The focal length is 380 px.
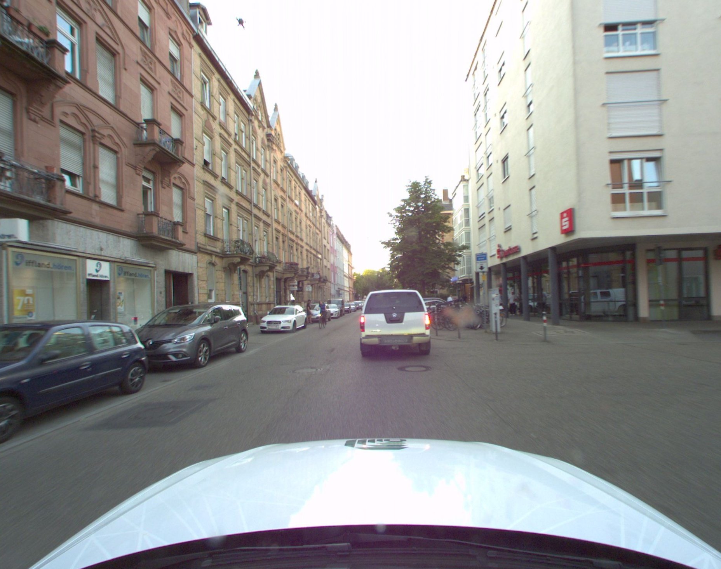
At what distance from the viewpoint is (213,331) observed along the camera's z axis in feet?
34.3

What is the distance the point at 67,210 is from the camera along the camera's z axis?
34.9 feet

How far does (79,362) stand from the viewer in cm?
589

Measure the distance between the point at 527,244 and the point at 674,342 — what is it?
7828 millimetres

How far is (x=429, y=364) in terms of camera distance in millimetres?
8555

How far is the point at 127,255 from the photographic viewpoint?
1407 cm

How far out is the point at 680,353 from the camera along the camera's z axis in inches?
346

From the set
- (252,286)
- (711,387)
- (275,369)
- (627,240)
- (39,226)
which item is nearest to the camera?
(711,387)

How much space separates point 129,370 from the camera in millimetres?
7002

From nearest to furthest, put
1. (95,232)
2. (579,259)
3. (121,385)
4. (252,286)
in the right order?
(121,385)
(95,232)
(579,259)
(252,286)

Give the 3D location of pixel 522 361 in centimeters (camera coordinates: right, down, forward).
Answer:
(369, 175, 843)

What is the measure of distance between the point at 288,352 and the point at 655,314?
14843mm

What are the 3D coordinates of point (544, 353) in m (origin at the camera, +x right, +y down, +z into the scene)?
(4.78, 1.76, 9.61)

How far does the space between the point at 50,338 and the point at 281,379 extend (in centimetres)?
408

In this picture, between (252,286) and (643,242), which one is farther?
(252,286)

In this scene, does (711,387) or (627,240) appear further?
(627,240)

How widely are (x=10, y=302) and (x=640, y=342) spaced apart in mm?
17287

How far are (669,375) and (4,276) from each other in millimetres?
14748

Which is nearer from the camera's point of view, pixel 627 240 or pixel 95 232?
pixel 95 232

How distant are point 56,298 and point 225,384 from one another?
8.12m

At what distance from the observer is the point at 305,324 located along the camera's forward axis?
22.6 m

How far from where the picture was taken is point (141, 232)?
15080 millimetres

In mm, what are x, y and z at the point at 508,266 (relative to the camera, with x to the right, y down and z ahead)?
(9558, -1163, 24100)
